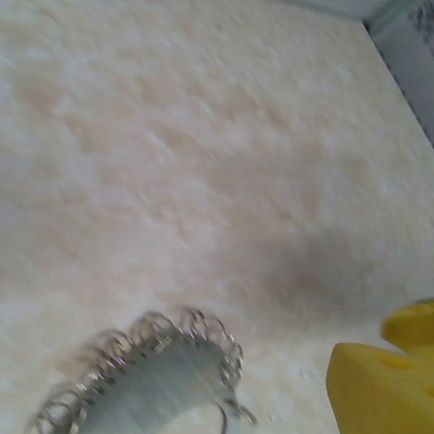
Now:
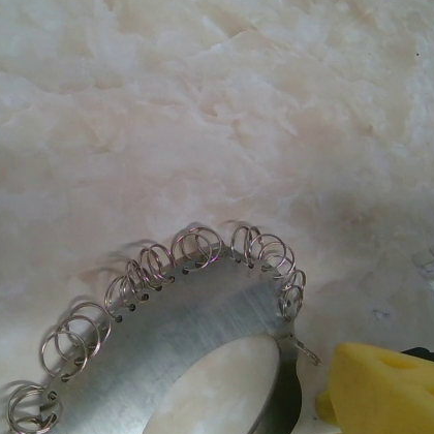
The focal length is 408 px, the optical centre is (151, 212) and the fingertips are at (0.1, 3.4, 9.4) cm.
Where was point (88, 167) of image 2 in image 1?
[60, 273]
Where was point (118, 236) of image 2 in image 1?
[86, 329]
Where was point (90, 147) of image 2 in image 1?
[61, 255]
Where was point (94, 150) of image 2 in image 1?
[64, 257]
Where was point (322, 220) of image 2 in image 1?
[254, 298]
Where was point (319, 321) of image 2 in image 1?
[256, 387]
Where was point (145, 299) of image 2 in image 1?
[111, 382]
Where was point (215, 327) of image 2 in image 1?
[170, 400]
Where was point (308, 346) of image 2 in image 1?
[248, 409]
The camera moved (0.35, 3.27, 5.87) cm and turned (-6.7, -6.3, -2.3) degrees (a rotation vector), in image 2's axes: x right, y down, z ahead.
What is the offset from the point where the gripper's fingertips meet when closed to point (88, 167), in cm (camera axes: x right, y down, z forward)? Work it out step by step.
Same point in image 1: (60, 273)
Lens distortion: small
Corrected for the turn = (60, 273) rotated by (6.7, 6.3, 2.3) degrees = (105, 221)
Disparity in y = 221 - 167 = 54 px
Pixels from centre = 221 - 212 = 9 px
Depth = (focal length · move down - pixels from centre · move ahead) / disparity = (408 · 3.27 - 9 · 5.87) / 54 = (1334.16 - 52.83) / 54 = 1281.33 / 54 = 23.7 cm
Right of the camera = (x - centre x) · depth / focal length = (88 - 151) · 23.7 / 408 = -3.7 cm
Down from the camera = (y - centre y) · depth / focal length = (167 - 212) · 23.7 / 408 = -2.6 cm
Offset = (right, down, depth) - fingertips = (-3.7, -2.6, 23.7) - (0.1, 3.4, 9.4) = (-3.8, -6.0, 14.3) cm
Between the fingers? no
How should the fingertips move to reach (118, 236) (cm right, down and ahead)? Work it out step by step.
Same point in image 1: (86, 329)
Lens distortion: small
Corrected for the turn = (86, 329) rotated by (6.7, 6.3, 2.3) degrees = (129, 276)
Disparity in y = 276 - 236 = 40 px
Pixels from centre = 276 - 212 = 64 px
Depth = (focal length · move down - pixels from centre · move ahead) / disparity = (408 · 3.27 - 64 · 5.87) / 40 = (1334.16 - 375.68) / 40 = 958.48 / 40 = 24.0 cm
Right of the camera = (x - centre x) · depth / focal length = (118 - 151) · 24.0 / 408 = -1.9 cm
Down from the camera = (y - centre y) · depth / focal length = (236 - 212) · 24.0 / 408 = 1.4 cm
Offset = (right, down, depth) - fingertips = (-1.9, 1.4, 24.0) - (0.1, 3.4, 9.4) = (-2.0, -2.0, 14.6) cm
Between the fingers? no
